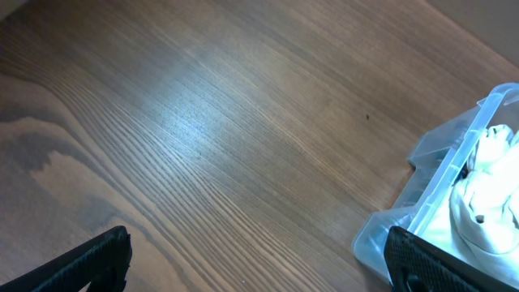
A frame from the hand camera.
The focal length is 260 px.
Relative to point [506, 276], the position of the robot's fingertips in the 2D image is higher.
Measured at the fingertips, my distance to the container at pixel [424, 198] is 26 centimetres.
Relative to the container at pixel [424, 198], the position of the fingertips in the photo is lower.
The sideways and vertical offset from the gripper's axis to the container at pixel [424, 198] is 18 centimetres to the right and 10 centimetres down.
